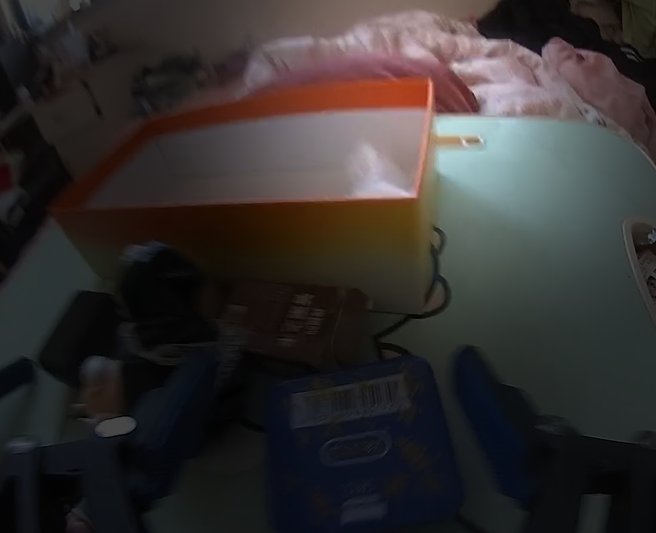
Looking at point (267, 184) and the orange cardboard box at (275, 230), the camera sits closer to the orange cardboard box at (275, 230).
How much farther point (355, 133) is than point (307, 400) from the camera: 13 centimeters.
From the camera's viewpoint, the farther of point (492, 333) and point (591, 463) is point (492, 333).
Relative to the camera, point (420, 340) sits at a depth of 17 centimeters.
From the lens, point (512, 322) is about 16 centimeters away.
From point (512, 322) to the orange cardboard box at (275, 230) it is 12 centimeters.
